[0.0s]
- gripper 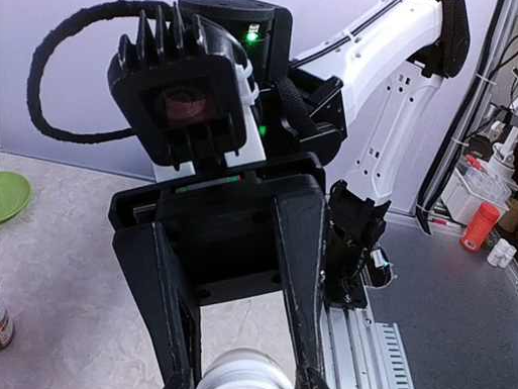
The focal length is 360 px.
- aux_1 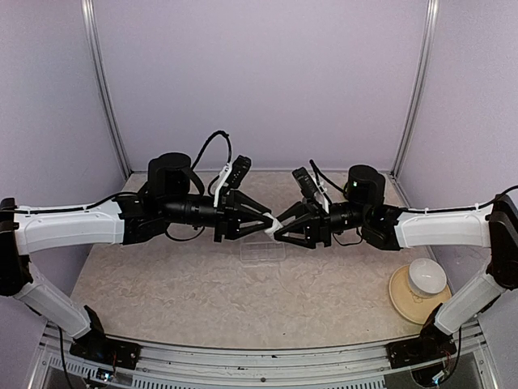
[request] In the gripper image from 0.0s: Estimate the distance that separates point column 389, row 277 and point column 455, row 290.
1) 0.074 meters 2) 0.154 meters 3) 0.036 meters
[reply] 2
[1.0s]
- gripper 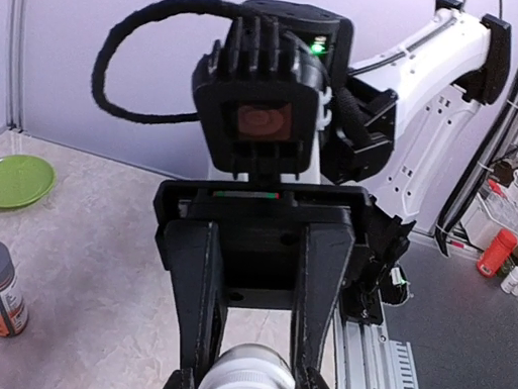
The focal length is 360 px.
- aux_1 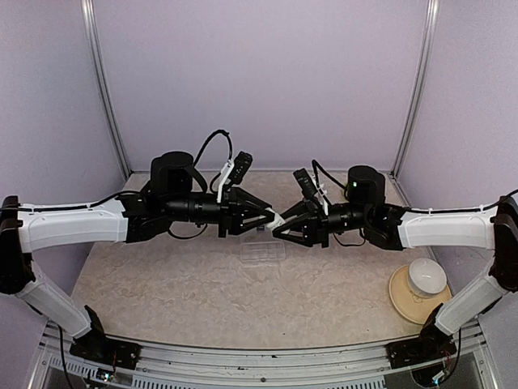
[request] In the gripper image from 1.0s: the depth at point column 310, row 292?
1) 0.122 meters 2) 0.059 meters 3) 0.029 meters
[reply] 1
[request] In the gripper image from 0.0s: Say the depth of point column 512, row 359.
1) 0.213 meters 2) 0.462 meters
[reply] 2
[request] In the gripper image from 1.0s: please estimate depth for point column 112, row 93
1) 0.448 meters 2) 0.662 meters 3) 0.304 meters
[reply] 2
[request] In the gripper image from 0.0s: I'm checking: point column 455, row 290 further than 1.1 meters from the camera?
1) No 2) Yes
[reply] 1
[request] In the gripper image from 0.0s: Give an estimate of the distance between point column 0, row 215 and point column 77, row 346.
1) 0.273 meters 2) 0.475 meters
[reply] 1
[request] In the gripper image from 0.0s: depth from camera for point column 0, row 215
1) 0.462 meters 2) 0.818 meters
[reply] 1
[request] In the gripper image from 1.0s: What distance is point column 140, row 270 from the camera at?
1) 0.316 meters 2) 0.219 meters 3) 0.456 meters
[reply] 3
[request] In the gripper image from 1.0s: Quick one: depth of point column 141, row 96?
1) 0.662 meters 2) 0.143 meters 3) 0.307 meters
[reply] 1
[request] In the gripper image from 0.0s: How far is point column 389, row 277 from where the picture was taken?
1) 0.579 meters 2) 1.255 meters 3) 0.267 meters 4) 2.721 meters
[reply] 1
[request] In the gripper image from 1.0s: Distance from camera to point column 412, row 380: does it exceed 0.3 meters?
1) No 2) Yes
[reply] 2
